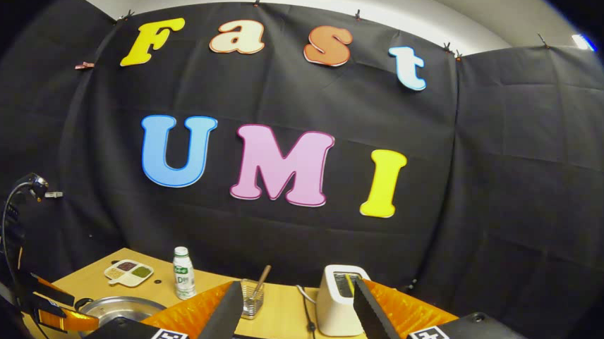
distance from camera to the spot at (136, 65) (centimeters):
75.9
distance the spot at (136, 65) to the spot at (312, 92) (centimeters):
86.1
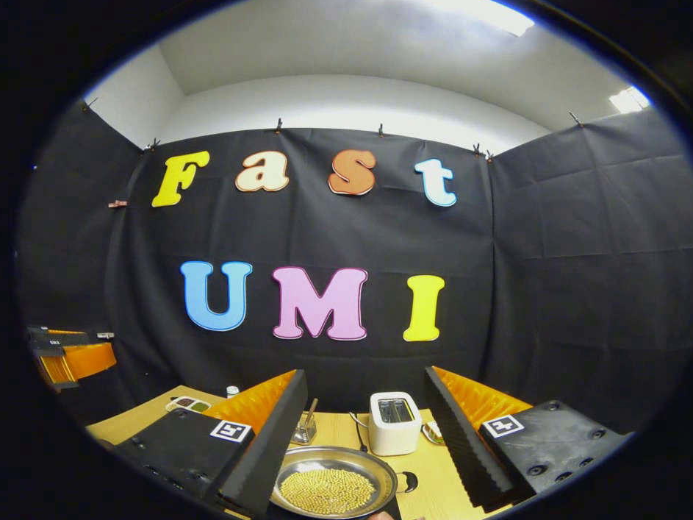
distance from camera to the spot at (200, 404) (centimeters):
62.0
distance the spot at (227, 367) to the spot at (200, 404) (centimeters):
24.3
